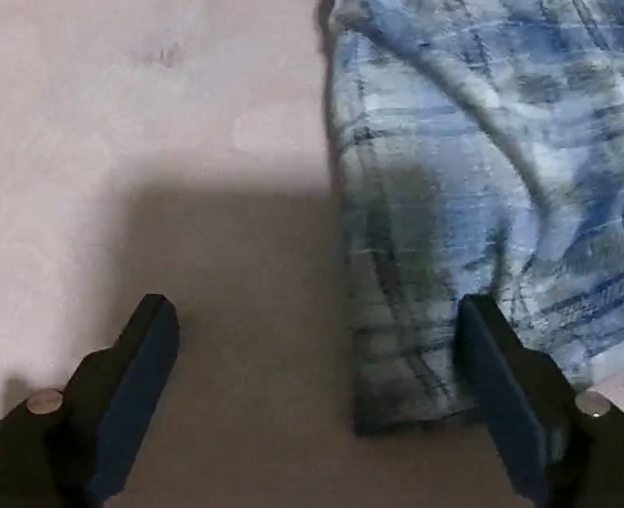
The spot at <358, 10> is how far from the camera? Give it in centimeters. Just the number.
12.8
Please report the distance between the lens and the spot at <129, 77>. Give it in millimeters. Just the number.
162
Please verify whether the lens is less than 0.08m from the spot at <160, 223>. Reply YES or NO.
NO.
